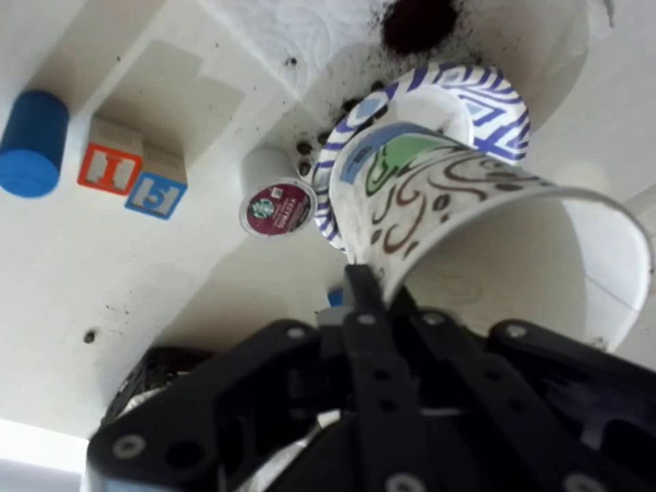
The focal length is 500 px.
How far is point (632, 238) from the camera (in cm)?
15.5
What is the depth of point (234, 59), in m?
0.281
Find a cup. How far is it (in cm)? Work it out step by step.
Position in the image: (502, 244)
Endpoints: (330, 187), (642, 304)
Span in the image = √((642 - 330)² + (304 - 187)²) = 333 px
True span ≈ 12.4 cm
Distance = focal length · true span / span in the image = 500 · 12.4 / 333 = 18.6 cm
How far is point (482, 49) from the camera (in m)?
0.309
